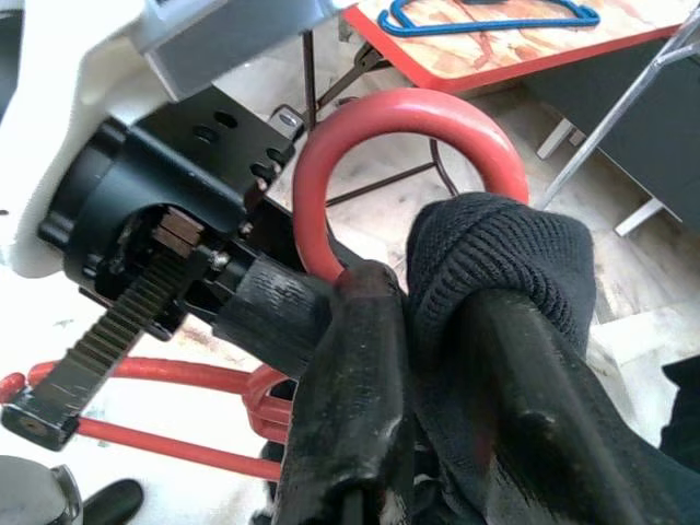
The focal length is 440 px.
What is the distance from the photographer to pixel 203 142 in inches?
3.94

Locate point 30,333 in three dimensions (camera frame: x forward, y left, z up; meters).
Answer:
(0.786, 0.567, -0.136)

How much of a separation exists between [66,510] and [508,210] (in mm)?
504

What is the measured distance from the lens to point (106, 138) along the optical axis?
89 mm

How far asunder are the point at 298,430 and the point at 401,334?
2.2 cm

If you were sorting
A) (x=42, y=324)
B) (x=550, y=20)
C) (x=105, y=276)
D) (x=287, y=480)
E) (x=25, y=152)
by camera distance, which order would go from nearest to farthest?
(x=287, y=480)
(x=25, y=152)
(x=105, y=276)
(x=550, y=20)
(x=42, y=324)

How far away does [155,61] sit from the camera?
0.073 metres

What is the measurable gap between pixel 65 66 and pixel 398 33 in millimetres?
404

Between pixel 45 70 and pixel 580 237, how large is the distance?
9.9 cm

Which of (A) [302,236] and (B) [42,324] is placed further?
(B) [42,324]

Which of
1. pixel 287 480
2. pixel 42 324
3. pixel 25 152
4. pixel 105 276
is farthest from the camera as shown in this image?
pixel 42 324

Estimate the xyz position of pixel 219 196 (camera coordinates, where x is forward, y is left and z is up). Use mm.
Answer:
(97, 28, 13)

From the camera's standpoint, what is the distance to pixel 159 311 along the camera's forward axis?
0.350 ft

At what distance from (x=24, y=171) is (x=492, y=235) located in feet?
0.290

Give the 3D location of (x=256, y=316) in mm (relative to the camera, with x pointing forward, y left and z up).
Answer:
(108, 22, -15)

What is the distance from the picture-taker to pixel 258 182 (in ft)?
0.355

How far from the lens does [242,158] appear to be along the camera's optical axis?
10.7 centimetres

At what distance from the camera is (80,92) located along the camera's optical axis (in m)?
0.077

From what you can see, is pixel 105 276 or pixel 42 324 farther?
pixel 42 324

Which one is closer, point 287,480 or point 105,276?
point 287,480

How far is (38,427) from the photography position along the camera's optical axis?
0.092 meters

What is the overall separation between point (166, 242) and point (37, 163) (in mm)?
30

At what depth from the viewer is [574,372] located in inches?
2.44
